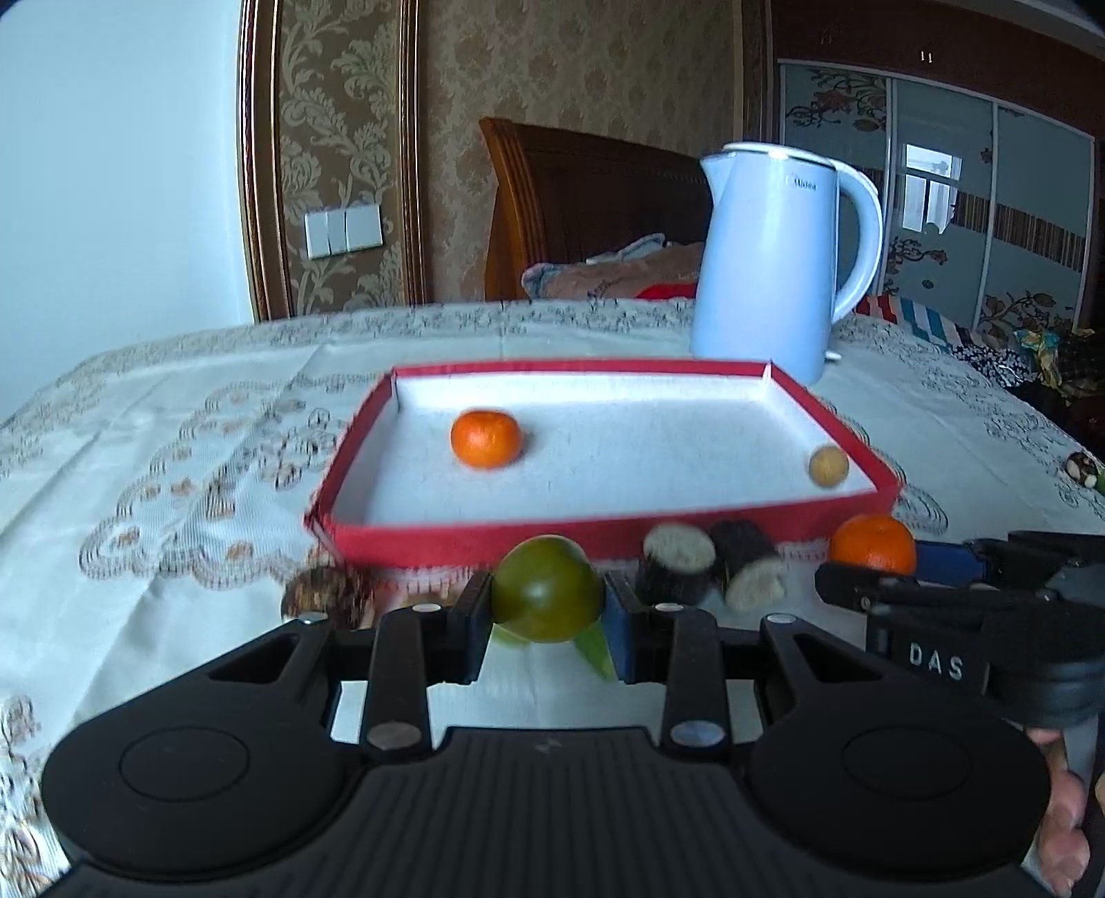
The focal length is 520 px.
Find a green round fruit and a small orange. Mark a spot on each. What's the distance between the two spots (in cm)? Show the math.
Green round fruit: at (546, 589), depth: about 13.7 cm
Small orange: at (485, 438), depth: about 30.7 cm
Offset in the image plane: about 6.0 cm
Depth offset = 30.7 - 13.7 = 17.0 cm
Total distance = sqrt(offset in the image plane^2 + depth offset^2) = sqrt(6.0^2 + 17.0^2) = 18.0 cm
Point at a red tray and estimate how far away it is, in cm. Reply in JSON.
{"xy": [484, 541], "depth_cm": 23.1}
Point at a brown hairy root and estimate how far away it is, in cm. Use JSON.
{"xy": [325, 594], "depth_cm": 20.0}
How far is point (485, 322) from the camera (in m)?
0.607
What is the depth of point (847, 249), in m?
2.911
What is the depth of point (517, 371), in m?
0.393
